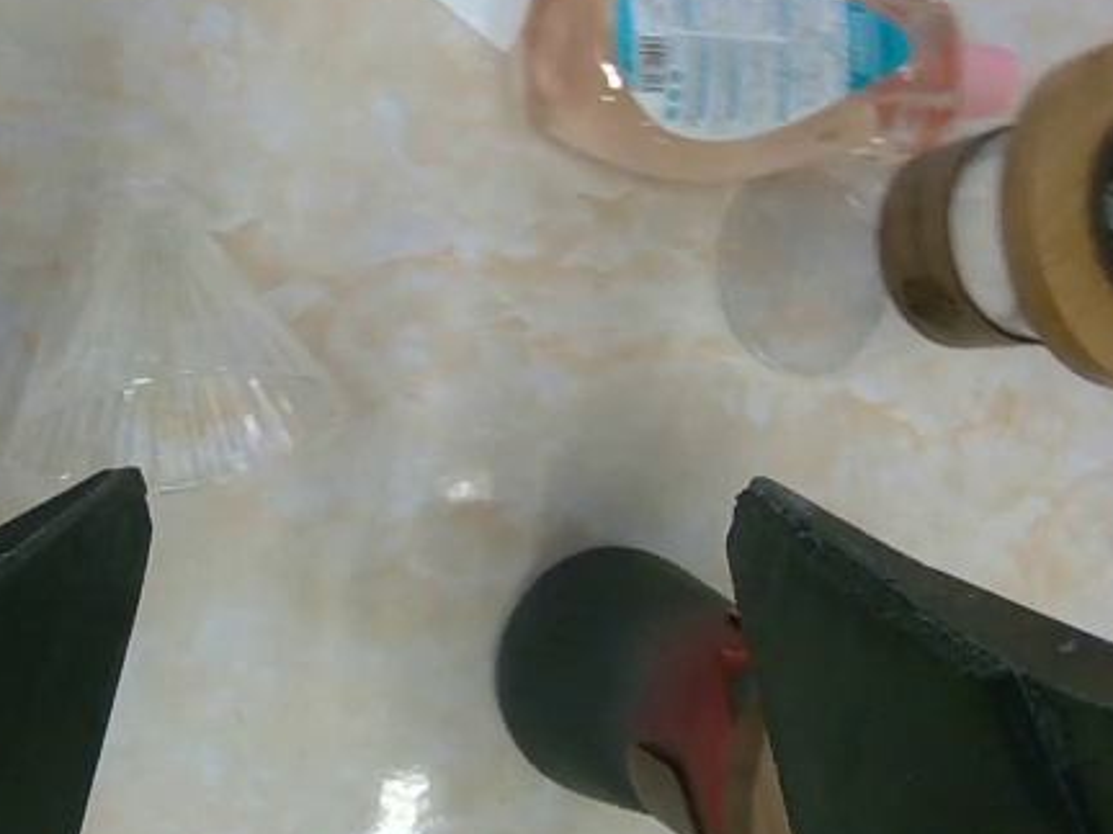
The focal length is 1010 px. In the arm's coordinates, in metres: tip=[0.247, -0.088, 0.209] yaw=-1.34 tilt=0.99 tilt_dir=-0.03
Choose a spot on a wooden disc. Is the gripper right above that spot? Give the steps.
Wooden disc: pixel (1085, 315)
Where the gripper would land: (220, 474)
Offset right in the image ≈ 0.206 m
Offset up in the image ≈ 0.043 m
Image right, in the arm's axes = (cos(yaw), sin(yaw)) = (cos(-1.34), sin(-1.34)) = (0.229, -0.973)
Image up, in the arm's axes = (-sin(yaw), cos(yaw)) = (0.973, 0.229)
Move = offset right · image right + offset up · image up = 0.206 · (0.229, -0.973) + 0.043 · (0.973, 0.229) = (0.089, -0.191) m
Goal = tip + move = (0.247, -0.088) + (0.089, -0.191) = (0.336, -0.279) m
Distance to move = √(0.089² + (-0.191)²) = 0.211 m
Lined up (within 0.02 m)? 0.211 ≥ 0.02, so no
